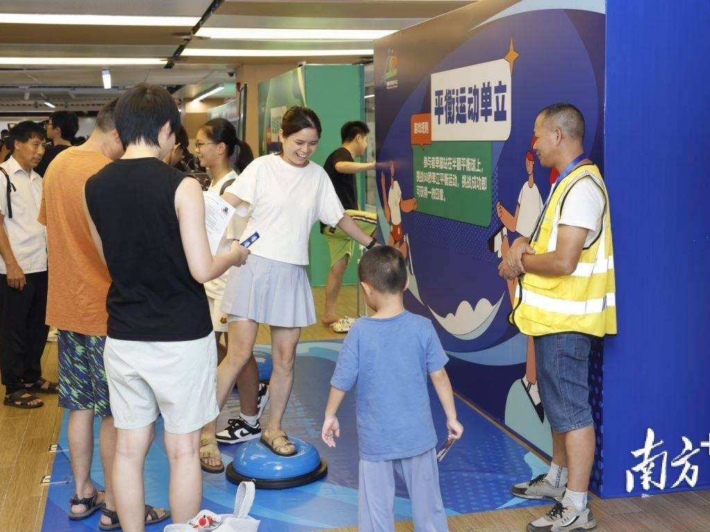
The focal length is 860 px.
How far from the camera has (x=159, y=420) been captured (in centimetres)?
457

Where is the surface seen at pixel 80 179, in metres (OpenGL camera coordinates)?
(-0.92, 0.29, -2.92)

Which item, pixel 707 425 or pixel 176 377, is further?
pixel 707 425

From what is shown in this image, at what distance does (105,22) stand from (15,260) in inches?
127

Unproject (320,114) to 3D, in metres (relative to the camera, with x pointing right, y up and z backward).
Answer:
(-0.33, 1.46, -8.34)

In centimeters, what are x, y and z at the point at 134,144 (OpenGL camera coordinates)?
(-64, 35, -251)

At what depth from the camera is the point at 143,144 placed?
251cm

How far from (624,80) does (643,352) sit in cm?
104

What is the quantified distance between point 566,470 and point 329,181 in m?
1.54

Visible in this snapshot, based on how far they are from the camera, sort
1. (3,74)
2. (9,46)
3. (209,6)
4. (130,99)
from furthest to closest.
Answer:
(3,74) → (9,46) → (209,6) → (130,99)

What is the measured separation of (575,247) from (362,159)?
5472 mm

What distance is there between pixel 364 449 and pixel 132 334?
0.80 metres

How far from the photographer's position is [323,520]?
3.26 metres

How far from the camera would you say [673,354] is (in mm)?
3385

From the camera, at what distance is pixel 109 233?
2.52m

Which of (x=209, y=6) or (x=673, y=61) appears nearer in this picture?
(x=673, y=61)

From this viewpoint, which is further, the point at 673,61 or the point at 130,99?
the point at 673,61

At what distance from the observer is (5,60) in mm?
10058

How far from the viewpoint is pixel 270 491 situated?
355 cm

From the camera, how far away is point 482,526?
3190 mm

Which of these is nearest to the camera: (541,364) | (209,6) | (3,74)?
(541,364)

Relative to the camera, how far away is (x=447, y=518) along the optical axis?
10.7 feet

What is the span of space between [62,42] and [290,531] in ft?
22.2
